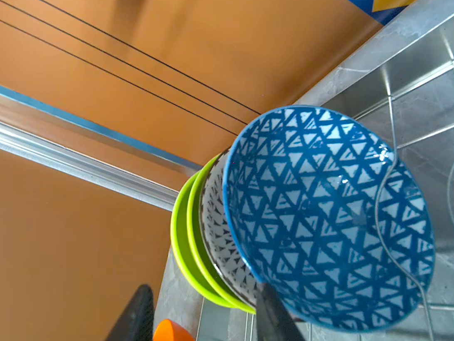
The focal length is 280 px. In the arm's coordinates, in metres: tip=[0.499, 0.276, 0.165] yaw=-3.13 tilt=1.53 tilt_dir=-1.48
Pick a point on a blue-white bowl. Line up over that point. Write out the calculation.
Blue-white bowl: pixel (308, 164)
Spot straight below the gripper: below the image
Error right in the image ~ 0.011 m
Error up in the image ~ 0.106 m
Image right, in the arm's axes = (cos(yaw), sin(yaw)) = (cos(-3.13), sin(-3.13)) = (-1.000, -0.012)
Image up, in the arm's axes = (-sin(yaw), cos(yaw)) = (0.012, -1.000)
Move = error right * image right + error up * image up = 0.011 * (-1.000, -0.012) + 0.106 * (0.012, -1.000) = (-0.010, -0.106) m
Target = tip + move = (0.499, 0.276) + (-0.010, -0.106) = (0.489, 0.170) m
Distance to move = sqrt((-0.010)**2 + (-0.106)**2) = 0.106 m
Lined up to begin with (within 0.02 m)? 0.106 >= 0.02, so no
